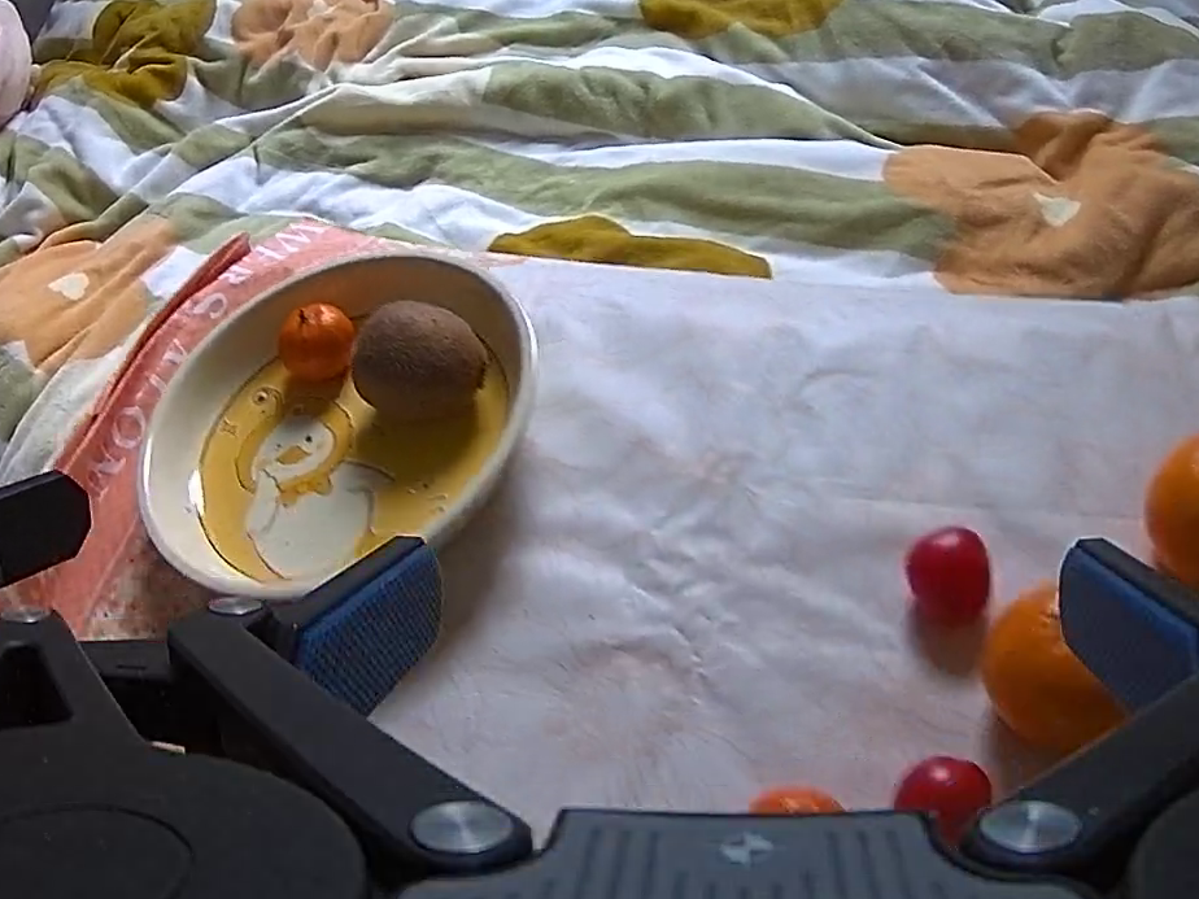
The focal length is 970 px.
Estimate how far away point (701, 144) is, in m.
0.85
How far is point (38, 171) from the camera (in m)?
0.90
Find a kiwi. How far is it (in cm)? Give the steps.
Position in the image: (421, 358)
Edges: (402, 424), (436, 306)
Size in the image = √((436 − 402)² + (424 − 306)²) = 123 px
True size ≈ 5.4 cm
Distance from the camera = focal length × true size / size in the image = 970 × 5.4 / 123 = 42.6 cm
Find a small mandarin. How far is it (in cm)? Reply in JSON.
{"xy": [317, 341], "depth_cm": 43.3}
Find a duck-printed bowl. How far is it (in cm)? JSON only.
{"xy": [191, 430], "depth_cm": 41.8}
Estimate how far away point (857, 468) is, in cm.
38.6
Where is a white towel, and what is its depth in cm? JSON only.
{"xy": [729, 455], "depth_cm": 39.7}
